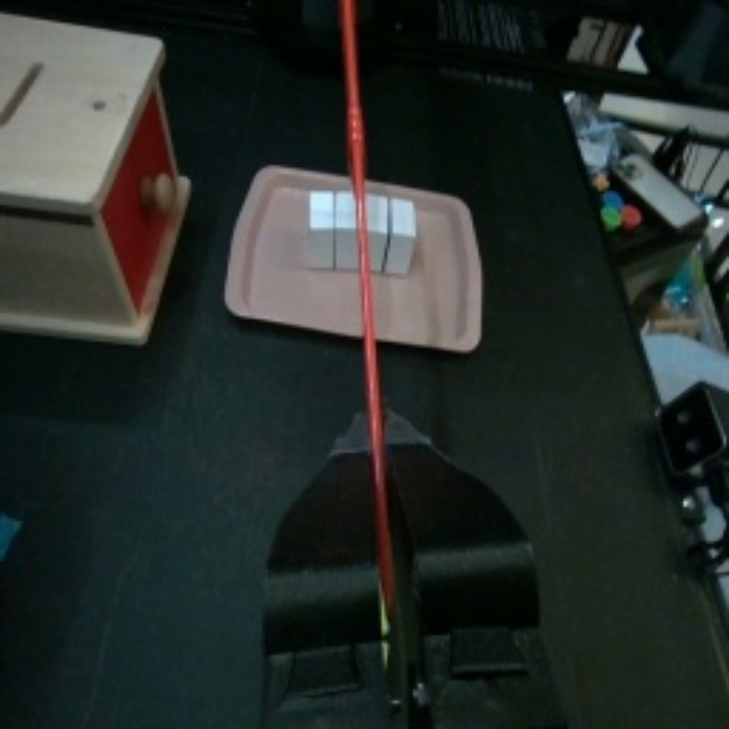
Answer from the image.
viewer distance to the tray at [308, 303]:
393 mm
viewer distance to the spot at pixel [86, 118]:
303 mm
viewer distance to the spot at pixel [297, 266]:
411 mm
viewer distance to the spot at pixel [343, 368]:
368 mm
